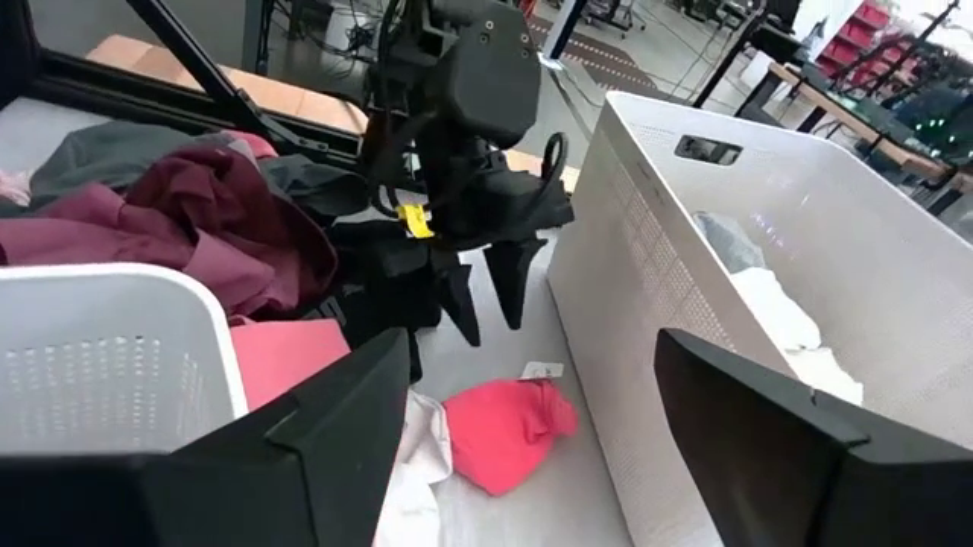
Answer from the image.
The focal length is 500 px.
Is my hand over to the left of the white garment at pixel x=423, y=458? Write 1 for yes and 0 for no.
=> 0
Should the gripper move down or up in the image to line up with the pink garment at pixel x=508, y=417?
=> Down
